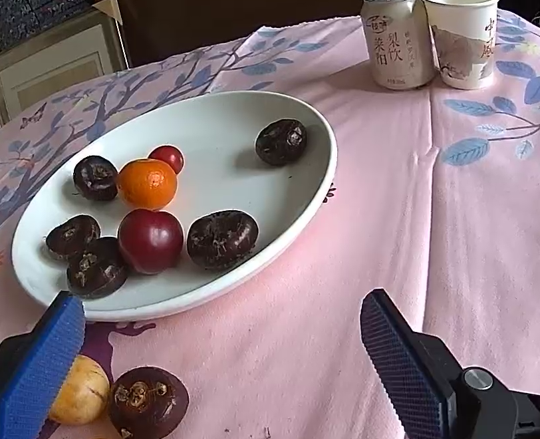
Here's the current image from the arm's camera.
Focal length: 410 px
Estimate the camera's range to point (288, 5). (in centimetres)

103

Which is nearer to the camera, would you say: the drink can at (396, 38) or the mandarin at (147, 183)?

mandarin

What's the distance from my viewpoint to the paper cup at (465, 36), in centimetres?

29

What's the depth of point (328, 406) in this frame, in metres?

0.17

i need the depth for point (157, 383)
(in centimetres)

18

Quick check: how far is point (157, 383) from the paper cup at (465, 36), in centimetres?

33

